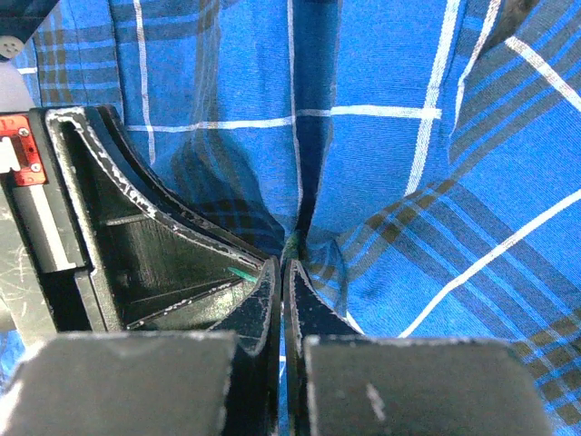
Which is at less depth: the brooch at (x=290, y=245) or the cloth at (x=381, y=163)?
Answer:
The cloth, it seems.
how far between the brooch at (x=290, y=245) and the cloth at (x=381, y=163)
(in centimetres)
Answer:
roughly 5.2 centimetres
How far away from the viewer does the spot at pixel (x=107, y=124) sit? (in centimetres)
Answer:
About 12.5 centimetres.
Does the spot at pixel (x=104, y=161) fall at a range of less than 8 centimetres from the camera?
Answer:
No
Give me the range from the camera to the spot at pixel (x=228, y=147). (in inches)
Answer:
Around 5.7 inches.
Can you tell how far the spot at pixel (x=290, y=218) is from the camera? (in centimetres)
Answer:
Its depth is about 14.4 centimetres.
